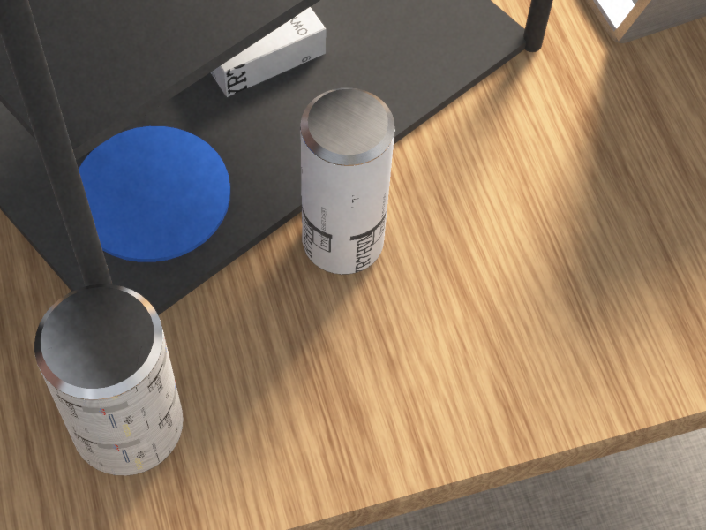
Operator: If I'm looking through this camera, how far away is the surface at (543, 17)?
1: 86.3 cm
2: 60.1 cm
Robot: 1
Operator: Estimate the camera's range to the coaster at pixel (154, 193).
1: 81.5 cm
2: 145.5 cm
3: 45.6 cm
4: 259.9 cm
Robot: 1
Operator: the depth at the can at pixel (345, 178)?
1: 70.1 cm
2: 46.1 cm
Robot: 1
Operator: From this vantage point, how far off is the surface at (34, 370)?
1: 76.5 cm
2: 167.8 cm
Robot: 1
Operator: Can you tell how far the surface at (115, 113) is from the camera?
1: 30.7 cm
2: 61.0 cm
3: 121.0 cm
Robot: 2
